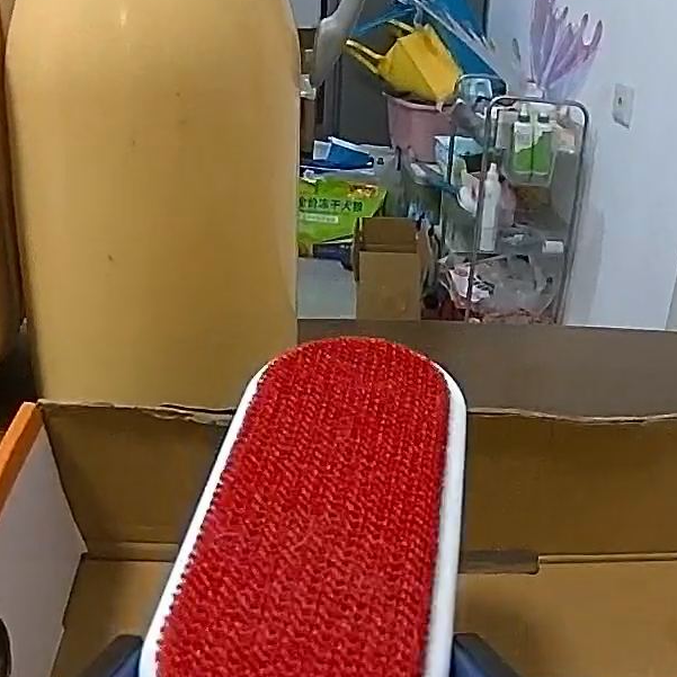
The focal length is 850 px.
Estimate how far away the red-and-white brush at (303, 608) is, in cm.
14.7
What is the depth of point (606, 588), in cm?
31.4
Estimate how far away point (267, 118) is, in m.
0.355
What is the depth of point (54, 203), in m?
0.349
